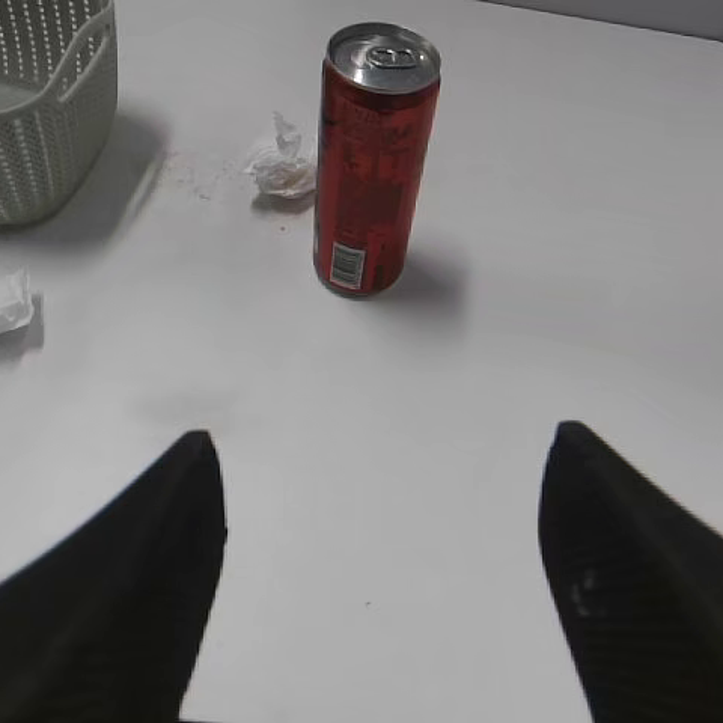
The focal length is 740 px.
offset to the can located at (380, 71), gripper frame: Right 0.2 cm, up 4.3 cm, forward 25.7 cm.
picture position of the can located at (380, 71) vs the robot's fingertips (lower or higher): Higher.
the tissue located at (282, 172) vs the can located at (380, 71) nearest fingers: The can.
